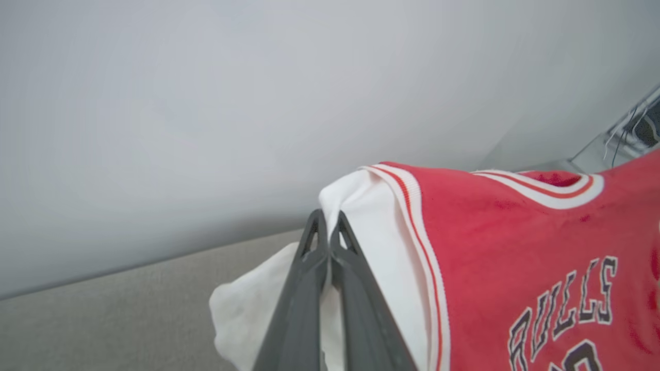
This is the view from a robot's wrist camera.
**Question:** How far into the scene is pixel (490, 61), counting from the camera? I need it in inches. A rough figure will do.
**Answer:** 12 in

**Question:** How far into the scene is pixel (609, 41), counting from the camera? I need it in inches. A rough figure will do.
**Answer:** 14 in

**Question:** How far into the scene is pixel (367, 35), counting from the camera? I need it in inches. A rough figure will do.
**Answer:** 9 in

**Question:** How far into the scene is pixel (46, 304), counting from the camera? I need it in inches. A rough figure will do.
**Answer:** 7 in

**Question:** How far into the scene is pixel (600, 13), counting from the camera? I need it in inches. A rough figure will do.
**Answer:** 12 in

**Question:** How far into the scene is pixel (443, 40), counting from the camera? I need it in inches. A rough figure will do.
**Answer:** 10 in

